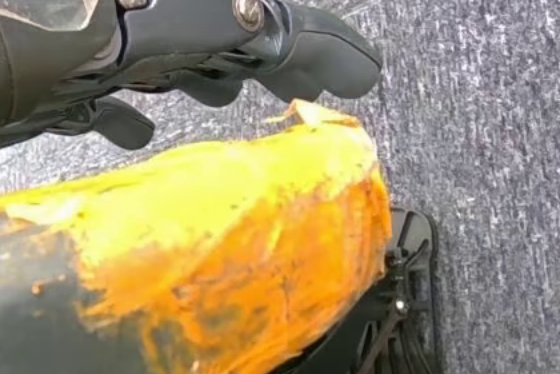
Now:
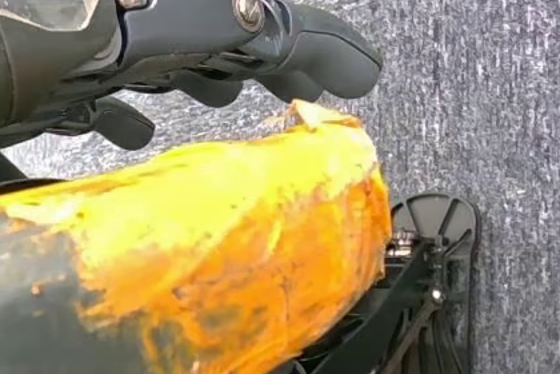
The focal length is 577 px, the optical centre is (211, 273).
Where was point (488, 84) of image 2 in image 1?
[430, 101]
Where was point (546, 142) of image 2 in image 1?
[488, 151]
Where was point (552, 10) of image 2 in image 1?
[481, 28]
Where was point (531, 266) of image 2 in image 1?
[487, 270]
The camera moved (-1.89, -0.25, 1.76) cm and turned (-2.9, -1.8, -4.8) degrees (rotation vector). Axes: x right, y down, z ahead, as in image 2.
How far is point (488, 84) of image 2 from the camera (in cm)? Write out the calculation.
In image 1: (430, 101)
Lens distortion: small
With the camera's turn undone = (430, 101) rotated by (2.9, 1.8, 4.8) degrees = (470, 87)
Shift in x = 470 - 488 = -18 px
Pixels from centre = 470 - 211 = 259 px
Depth = (focal length * move right - pixels from centre * move ahead) / shift = (577 * (-1.89) - 259 * 1.76) / (-18) = (-1090.53 - 455.84) / (-18) = -1546.37 / (-18) = 85.9 cm
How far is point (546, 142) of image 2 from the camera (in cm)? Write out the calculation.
In image 1: (488, 151)
Lens distortion: small
With the camera's turn undone = (488, 151) rotated by (2.9, 1.8, 4.8) degrees = (525, 143)
Shift in x = 525 - 546 = -21 px
Pixels from centre = 525 - 211 = 314 px
Depth = (focal length * move right - pixels from centre * move ahead) / shift = (577 * (-1.89) - 314 * 1.76) / (-21) = (-1090.53 - 552.64) / (-21) = -1643.17 / (-21) = 78.2 cm
